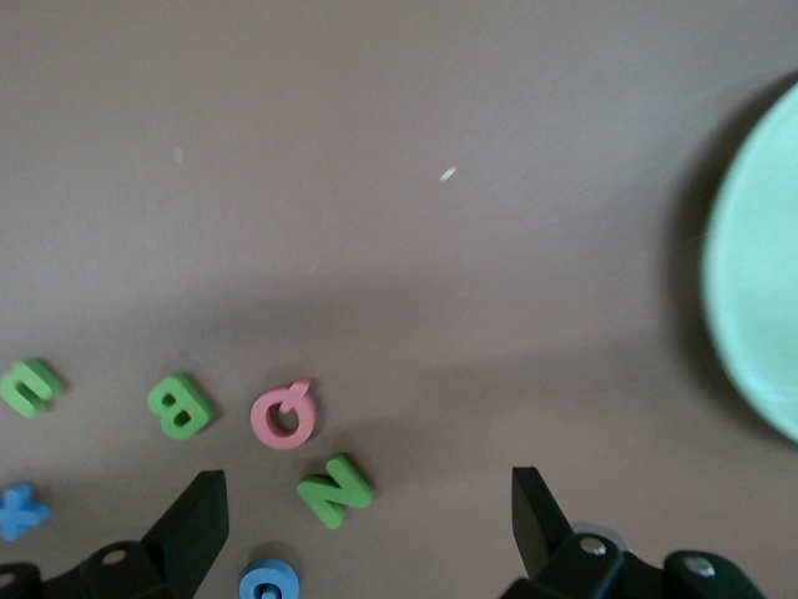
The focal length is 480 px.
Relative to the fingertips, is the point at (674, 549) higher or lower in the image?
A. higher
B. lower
B
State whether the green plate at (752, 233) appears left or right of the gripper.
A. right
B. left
A
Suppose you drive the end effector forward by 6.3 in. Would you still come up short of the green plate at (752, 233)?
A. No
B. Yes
A
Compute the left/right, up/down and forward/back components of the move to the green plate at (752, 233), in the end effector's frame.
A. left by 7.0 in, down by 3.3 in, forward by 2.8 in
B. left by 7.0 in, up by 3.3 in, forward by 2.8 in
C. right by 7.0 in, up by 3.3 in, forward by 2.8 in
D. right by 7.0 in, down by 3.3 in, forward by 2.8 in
C
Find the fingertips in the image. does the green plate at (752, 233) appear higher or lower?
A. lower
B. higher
B
